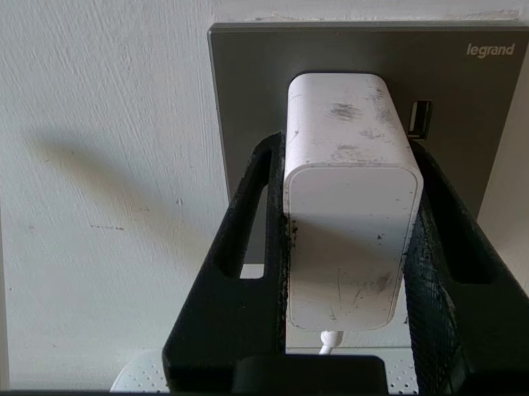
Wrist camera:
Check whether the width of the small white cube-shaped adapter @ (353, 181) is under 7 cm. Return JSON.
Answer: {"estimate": true}
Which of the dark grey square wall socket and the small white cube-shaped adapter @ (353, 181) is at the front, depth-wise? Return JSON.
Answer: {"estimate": "small white cube-shaped adapter"}
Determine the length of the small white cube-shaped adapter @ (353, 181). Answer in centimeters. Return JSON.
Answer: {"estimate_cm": 7.0}
